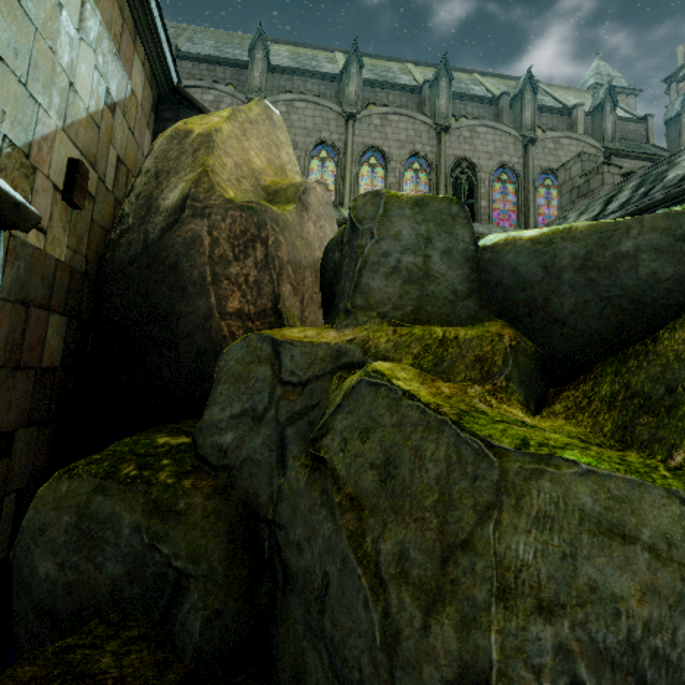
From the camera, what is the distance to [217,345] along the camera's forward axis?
4.53 metres

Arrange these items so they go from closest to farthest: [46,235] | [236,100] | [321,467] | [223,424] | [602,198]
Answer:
[321,467], [223,424], [46,235], [602,198], [236,100]

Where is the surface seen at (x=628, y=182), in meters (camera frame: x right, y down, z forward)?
(7.62, -4.30, 12.26)

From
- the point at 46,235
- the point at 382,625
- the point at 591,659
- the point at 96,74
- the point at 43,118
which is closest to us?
the point at 591,659

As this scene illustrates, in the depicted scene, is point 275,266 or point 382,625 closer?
point 382,625

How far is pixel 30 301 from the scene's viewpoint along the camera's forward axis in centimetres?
475

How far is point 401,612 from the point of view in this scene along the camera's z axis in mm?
1736

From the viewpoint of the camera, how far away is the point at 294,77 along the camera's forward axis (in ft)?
103

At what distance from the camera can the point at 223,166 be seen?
533 centimetres

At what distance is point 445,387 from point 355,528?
860mm

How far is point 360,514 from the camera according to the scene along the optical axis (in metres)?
2.10

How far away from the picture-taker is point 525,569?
1.54 meters

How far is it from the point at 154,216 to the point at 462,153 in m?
28.5

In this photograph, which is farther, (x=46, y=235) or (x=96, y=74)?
(x=96, y=74)

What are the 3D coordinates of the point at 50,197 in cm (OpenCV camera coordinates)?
(-318, -159, 493)

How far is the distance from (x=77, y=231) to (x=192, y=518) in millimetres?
4309

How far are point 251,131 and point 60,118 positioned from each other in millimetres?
2403

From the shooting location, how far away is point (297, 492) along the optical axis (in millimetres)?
2790

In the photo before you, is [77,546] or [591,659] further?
[77,546]

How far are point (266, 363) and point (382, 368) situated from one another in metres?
1.14

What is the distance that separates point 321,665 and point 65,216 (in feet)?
17.5

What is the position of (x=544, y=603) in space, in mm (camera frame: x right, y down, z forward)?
(603, 771, 1495)

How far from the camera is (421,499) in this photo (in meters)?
1.89
